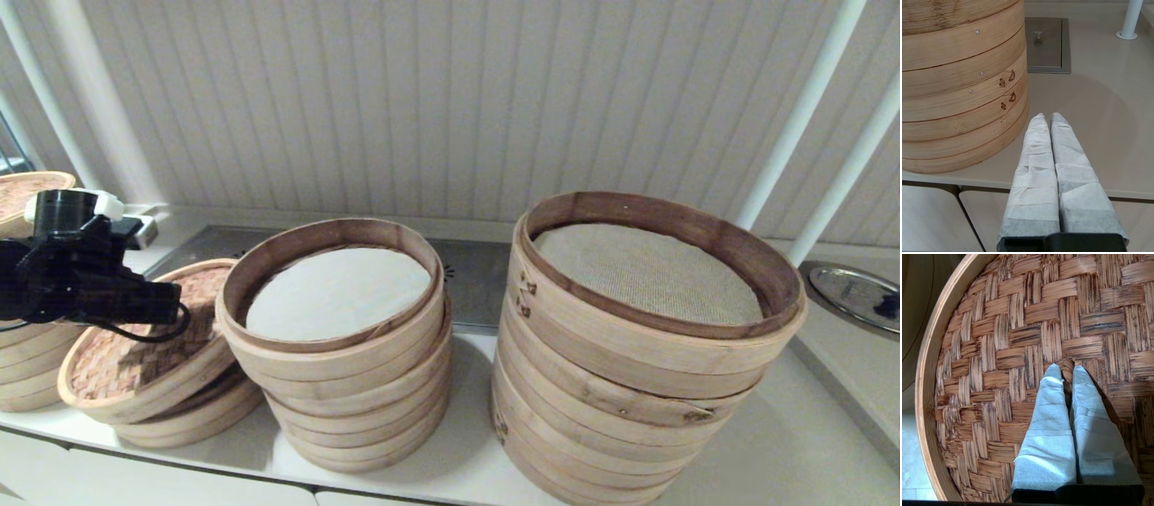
1. I need the actual distance from the point at 1151,352 to the lid located at 1136,342, not the on-screen one.
0.9 cm
2. Farther one, the lid located at 1136,342 or the point at 1036,355?
A. the point at 1036,355
B. the lid located at 1136,342
A
3. What distance separates the point at 1036,355 from the point at 1061,348?
A. 6.3 cm
B. 1.6 cm
C. 3.2 cm
D. 12.5 cm
B
4. What distance separates the point at 1133,373 from the point at 1137,359?
0.8 cm
